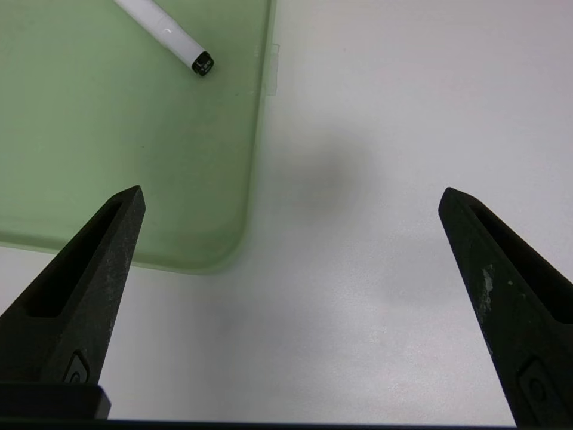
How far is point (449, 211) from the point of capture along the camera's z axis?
117 mm

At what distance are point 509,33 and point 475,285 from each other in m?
0.186

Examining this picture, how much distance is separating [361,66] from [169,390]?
22.8cm

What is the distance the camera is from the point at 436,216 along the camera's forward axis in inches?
8.89

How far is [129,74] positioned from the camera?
23.4 cm

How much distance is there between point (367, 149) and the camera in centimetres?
22.8

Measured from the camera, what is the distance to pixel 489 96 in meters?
0.224

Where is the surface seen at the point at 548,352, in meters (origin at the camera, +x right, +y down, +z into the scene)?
(0.047, 0.025, 0.073)

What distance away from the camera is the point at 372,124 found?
0.228m

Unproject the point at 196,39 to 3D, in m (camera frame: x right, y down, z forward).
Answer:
(-0.055, -0.107, 0.231)

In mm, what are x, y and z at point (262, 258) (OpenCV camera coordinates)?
(-15, 26, 232)

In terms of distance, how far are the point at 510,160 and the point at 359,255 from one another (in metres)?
0.098

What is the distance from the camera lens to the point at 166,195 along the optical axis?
0.767 feet

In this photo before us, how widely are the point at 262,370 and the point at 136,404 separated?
85 millimetres

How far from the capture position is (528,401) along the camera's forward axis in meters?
0.079

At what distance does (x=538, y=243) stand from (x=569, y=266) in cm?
1.9

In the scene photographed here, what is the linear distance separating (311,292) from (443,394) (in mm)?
94

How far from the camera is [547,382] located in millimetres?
74
